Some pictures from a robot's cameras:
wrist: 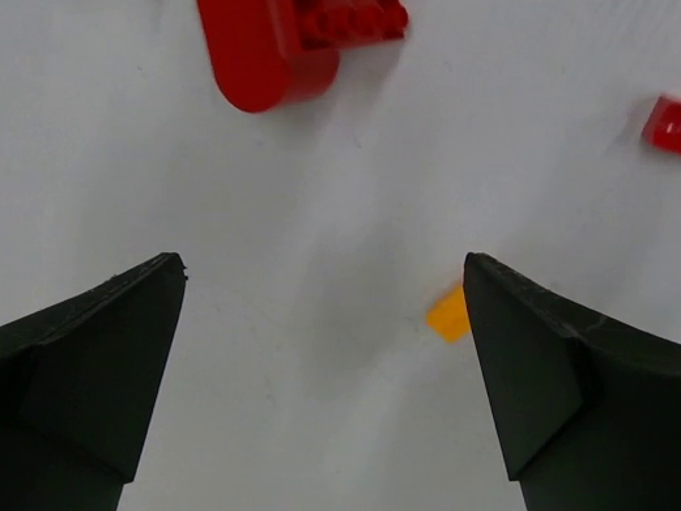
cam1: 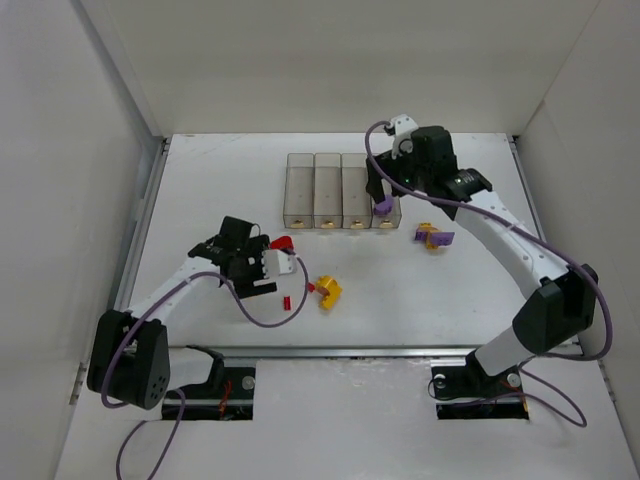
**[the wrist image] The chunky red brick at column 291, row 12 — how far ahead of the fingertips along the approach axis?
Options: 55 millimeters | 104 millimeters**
55 millimeters

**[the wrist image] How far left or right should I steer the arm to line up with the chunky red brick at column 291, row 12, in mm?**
8 millimeters to the left

